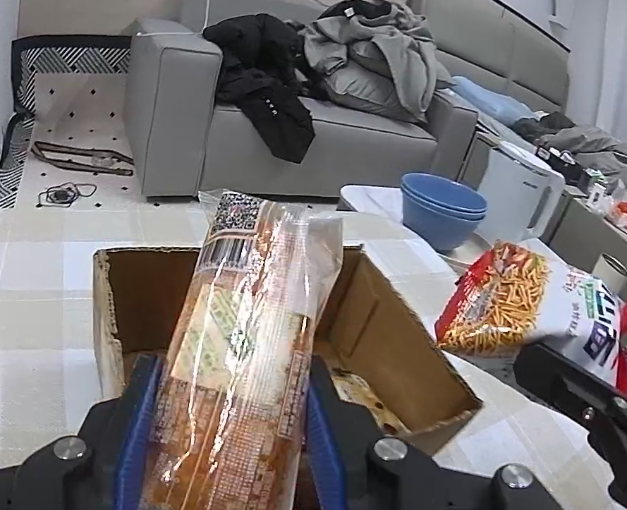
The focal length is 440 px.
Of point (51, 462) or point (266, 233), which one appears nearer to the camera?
point (51, 462)

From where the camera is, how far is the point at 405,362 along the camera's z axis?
43.3 centimetres

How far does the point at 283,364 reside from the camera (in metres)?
0.135

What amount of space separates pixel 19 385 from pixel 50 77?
86.18 inches

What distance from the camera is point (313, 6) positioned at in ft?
7.514

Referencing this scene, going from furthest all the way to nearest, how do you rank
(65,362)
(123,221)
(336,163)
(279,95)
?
1. (336,163)
2. (279,95)
3. (123,221)
4. (65,362)

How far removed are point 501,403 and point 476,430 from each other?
0.085m

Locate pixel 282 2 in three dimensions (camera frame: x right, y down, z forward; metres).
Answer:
(-0.121, -1.431, 2.169)

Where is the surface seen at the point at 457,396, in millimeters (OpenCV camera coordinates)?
(137, 127, 372)

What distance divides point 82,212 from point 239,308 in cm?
60.2

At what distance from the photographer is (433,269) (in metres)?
0.811

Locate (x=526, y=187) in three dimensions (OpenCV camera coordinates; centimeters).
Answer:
(64.4, -19.6, 117.9)

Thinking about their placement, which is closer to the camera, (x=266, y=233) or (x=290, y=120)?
(x=266, y=233)

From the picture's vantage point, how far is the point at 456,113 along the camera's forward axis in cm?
234.4

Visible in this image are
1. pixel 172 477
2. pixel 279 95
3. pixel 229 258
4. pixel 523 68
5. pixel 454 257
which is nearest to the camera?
pixel 172 477

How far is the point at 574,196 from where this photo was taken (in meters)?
1.642

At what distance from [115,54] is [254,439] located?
243.6 cm

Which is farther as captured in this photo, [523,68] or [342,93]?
[523,68]

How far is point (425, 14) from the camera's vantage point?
2.728 metres

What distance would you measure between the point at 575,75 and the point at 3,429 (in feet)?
16.927

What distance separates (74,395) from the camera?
0.369 meters

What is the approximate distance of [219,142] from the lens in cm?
152.0

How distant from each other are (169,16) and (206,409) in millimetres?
2440
